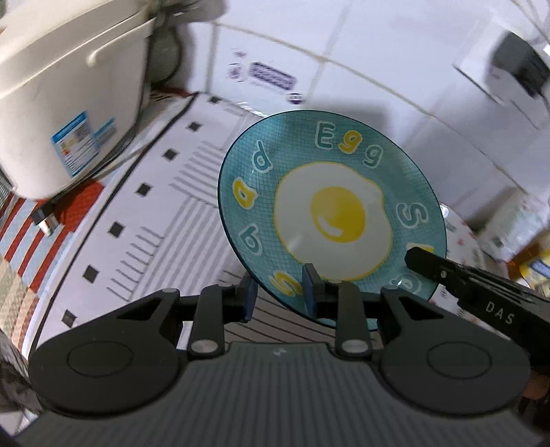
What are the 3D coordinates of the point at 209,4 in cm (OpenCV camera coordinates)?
(-8.8, -27.9, 23.7)

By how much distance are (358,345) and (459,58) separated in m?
0.317

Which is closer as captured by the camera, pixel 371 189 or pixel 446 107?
pixel 371 189

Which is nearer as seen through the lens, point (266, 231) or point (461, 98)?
point (266, 231)

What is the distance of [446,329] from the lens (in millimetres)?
60

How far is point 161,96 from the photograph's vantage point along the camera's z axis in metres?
0.340

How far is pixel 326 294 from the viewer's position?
0.100 meters

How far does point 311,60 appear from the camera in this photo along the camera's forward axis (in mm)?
276

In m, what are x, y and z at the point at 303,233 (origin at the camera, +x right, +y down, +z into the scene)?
(0.019, 0.011, 0.184)

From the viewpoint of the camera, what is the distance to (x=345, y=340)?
2.49 inches

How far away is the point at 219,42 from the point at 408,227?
326mm

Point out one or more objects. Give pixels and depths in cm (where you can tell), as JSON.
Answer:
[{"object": "patterned mat", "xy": [154, 213], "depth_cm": 25.9}, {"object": "cream rice cooker", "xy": [62, 102]}, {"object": "teal plate", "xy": [333, 213], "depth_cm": 19.6}]

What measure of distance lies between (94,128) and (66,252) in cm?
14.0

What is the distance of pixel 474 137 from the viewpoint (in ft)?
0.872

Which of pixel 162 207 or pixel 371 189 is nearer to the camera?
pixel 371 189

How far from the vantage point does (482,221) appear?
372 millimetres

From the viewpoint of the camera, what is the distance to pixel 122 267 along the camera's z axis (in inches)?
8.82

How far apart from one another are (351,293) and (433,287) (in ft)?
0.398
